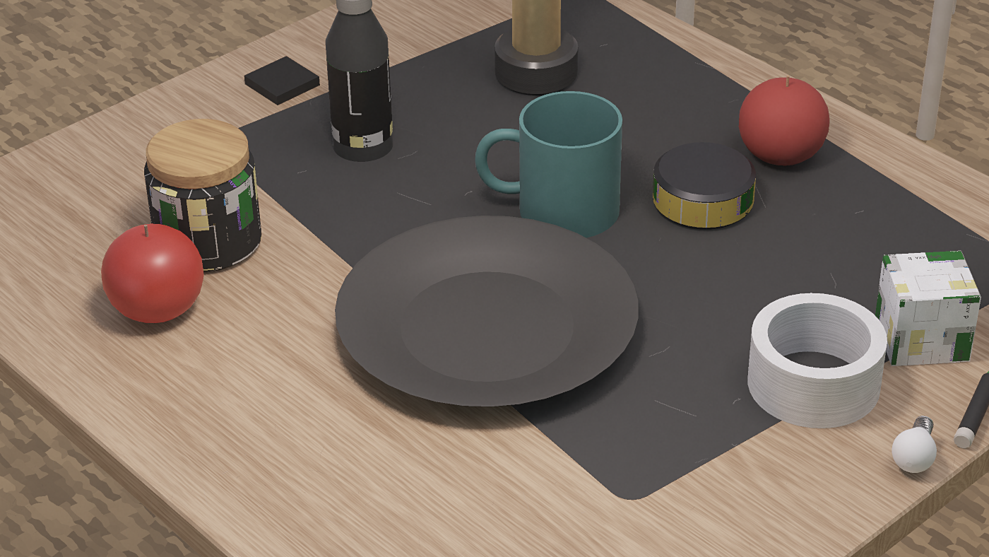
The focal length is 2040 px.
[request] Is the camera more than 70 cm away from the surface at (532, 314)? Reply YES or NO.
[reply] YES.
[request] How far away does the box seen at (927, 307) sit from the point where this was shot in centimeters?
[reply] 151 cm.
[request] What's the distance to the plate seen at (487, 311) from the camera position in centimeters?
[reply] 160 cm.
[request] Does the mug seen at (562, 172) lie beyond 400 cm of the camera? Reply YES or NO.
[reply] NO.
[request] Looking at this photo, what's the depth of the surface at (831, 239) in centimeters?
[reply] 167 cm.
